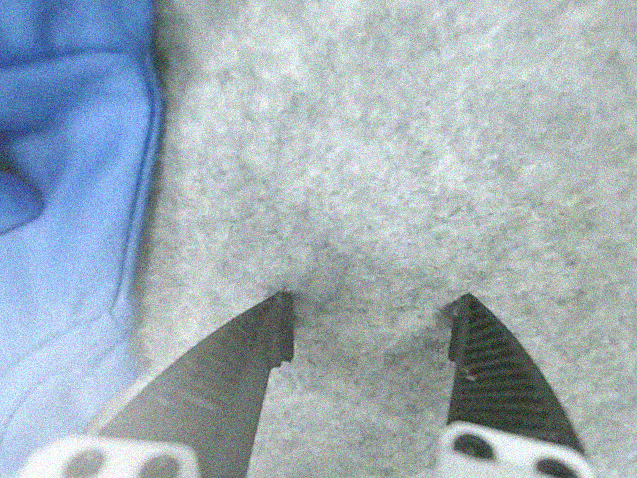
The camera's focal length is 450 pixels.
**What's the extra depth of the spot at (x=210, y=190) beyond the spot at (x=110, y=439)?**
About 4 cm further away.

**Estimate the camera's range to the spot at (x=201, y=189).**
12 cm, roughly.

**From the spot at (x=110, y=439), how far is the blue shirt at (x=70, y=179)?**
About 6 cm apart.

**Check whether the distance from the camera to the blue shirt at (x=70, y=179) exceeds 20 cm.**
no

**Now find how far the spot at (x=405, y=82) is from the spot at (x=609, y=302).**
8 cm or so.

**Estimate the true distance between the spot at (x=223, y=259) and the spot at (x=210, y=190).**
That's roughly 2 cm.

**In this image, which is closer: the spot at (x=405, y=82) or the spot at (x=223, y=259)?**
The spot at (x=405, y=82), by the look of it.

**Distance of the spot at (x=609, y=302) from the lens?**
Close to 13 cm.

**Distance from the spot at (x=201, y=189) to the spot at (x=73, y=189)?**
Roughly 3 cm in a straight line.

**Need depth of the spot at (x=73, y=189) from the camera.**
Around 11 cm.

